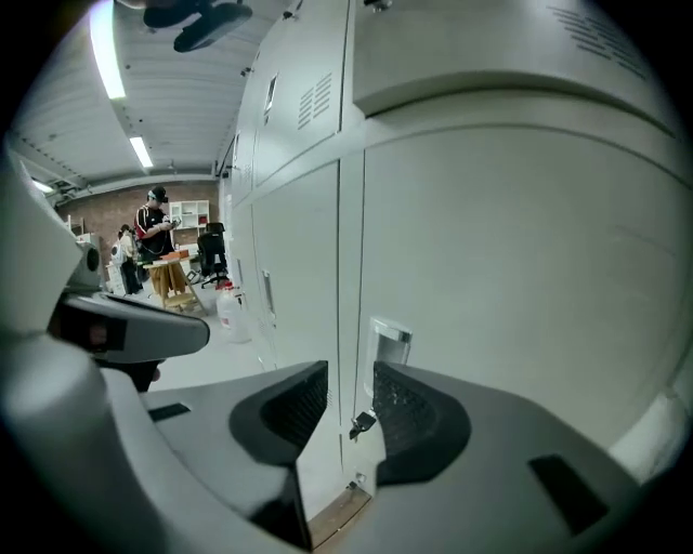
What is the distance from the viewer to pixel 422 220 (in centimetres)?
9.7

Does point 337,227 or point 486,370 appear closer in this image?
point 486,370

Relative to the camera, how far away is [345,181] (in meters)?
0.132

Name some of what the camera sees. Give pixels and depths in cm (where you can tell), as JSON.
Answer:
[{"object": "grey locker door", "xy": [509, 271]}, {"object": "key", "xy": [361, 423]}, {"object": "recessed handle", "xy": [389, 344], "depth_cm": 13.5}, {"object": "table", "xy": [166, 265]}]

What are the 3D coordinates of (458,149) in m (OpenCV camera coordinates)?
(0.064, -0.075, 0.070)

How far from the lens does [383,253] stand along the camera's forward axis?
0.123 metres

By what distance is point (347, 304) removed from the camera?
162mm

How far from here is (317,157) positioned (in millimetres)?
150

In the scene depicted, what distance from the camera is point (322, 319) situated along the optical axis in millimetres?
200

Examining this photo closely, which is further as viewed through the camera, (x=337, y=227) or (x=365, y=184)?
(x=337, y=227)

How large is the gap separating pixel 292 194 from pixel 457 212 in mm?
191

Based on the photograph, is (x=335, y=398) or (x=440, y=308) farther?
(x=335, y=398)

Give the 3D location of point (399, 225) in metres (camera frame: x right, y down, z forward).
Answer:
(0.036, -0.037, 0.109)

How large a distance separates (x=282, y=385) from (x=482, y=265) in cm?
12.2

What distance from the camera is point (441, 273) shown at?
0.314 ft

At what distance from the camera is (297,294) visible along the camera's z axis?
0.234 metres

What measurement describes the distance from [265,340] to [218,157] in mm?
4798

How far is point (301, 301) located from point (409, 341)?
0.158 m
